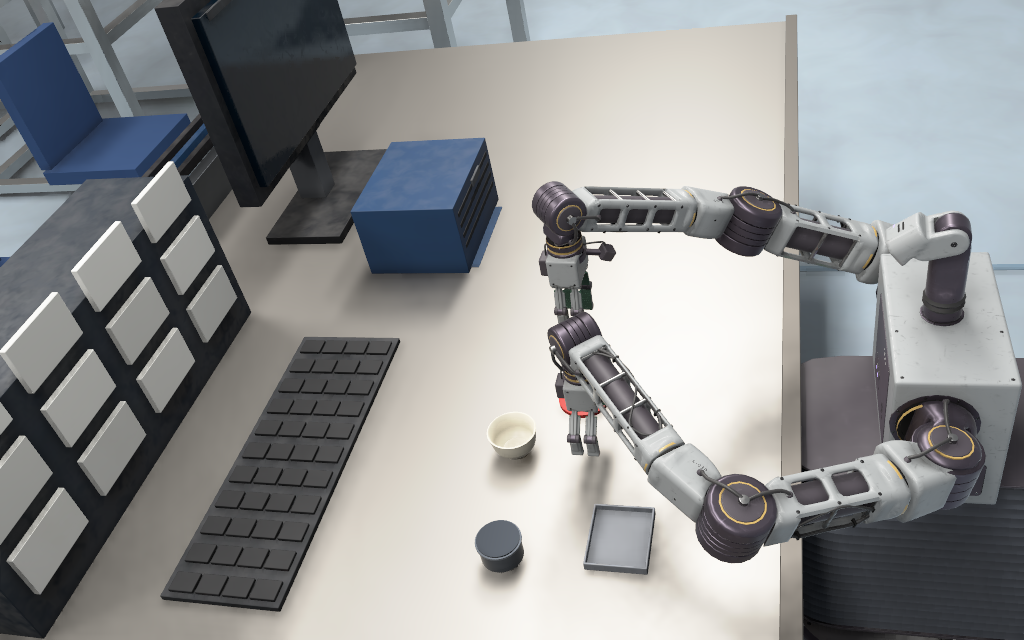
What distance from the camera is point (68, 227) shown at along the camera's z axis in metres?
2.01

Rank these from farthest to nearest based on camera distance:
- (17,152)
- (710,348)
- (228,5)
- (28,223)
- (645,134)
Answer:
(17,152) > (28,223) > (645,134) > (228,5) > (710,348)

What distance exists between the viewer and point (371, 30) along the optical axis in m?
3.71

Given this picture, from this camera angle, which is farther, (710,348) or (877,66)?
(877,66)

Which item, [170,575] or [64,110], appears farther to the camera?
[64,110]

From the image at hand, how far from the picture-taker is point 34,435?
1667mm

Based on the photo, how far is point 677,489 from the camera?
1411mm

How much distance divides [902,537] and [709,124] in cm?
130.5

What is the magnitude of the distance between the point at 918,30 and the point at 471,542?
3.85 meters

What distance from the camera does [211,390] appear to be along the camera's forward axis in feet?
7.03

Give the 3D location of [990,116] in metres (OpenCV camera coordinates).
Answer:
(1.930, -0.821, 3.814)

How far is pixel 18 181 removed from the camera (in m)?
4.80

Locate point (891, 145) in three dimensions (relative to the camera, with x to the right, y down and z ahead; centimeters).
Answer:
(151.8, -69.8, 378.3)

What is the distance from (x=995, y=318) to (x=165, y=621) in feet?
4.98

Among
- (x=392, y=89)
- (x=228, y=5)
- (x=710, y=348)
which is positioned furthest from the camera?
(x=392, y=89)

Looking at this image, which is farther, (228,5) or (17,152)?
(17,152)

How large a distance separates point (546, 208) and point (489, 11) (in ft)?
14.23

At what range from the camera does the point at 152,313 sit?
1957 millimetres

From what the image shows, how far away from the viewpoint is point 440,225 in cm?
222.6

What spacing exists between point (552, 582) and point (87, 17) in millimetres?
3513

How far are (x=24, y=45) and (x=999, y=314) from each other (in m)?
3.60

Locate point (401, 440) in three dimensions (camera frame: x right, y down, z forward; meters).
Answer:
(-0.224, 0.244, 1.913)

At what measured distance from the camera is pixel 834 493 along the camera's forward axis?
1.39m
